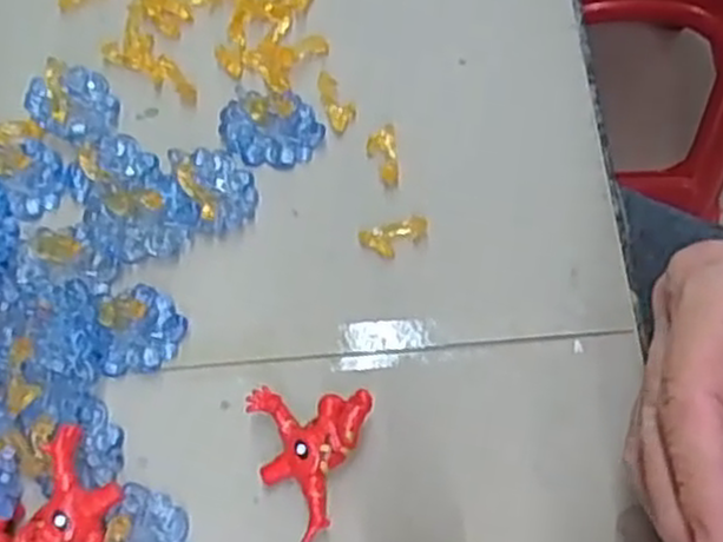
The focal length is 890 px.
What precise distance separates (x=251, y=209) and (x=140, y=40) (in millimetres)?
88

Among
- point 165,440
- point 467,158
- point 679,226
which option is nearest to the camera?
point 165,440

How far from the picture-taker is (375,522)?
0.284 meters

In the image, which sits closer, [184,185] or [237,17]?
[184,185]

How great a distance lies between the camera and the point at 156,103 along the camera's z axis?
0.346 meters

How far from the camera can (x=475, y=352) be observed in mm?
303

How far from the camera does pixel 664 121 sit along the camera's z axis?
119.4 cm

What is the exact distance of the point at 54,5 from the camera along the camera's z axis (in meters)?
0.364

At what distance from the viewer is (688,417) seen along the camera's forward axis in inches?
8.55

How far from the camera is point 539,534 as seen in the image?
283mm

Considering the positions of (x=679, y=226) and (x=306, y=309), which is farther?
(x=679, y=226)

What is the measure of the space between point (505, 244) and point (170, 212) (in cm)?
12.0

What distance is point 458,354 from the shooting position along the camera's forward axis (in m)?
0.303

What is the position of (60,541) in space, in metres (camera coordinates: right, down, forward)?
(-0.091, 0.082, 0.273)

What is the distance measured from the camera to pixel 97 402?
0.987 ft

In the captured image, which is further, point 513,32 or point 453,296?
point 513,32

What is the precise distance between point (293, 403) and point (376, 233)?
6.7 centimetres

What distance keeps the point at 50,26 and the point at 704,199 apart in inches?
29.87

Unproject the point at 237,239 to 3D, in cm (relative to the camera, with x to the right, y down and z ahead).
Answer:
(-4.5, -1.1, 32.4)

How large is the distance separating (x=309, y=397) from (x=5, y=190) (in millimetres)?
136

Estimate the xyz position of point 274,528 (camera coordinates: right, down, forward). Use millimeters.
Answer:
(-28, 83, 286)

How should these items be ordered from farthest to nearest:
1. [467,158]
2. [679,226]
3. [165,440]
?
[679,226] > [467,158] > [165,440]

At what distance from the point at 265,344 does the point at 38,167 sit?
0.359 feet
